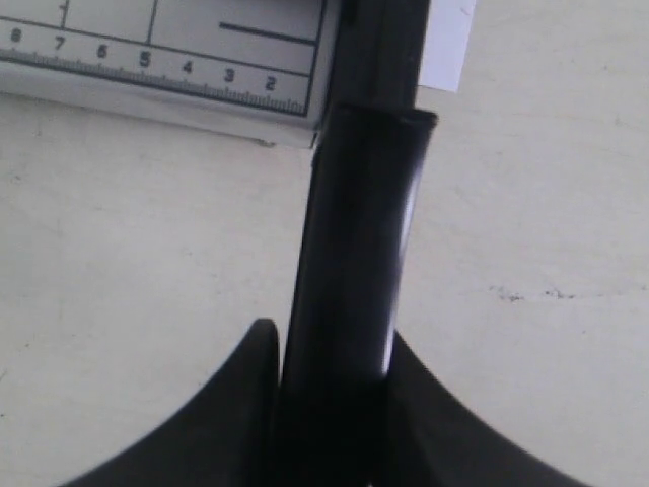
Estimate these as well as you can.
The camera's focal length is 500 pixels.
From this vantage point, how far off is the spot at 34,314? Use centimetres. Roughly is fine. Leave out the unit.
15

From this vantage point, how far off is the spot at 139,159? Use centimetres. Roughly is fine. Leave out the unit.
16

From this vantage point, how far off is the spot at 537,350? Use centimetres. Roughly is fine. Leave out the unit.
16

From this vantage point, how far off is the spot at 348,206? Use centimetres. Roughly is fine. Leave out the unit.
10

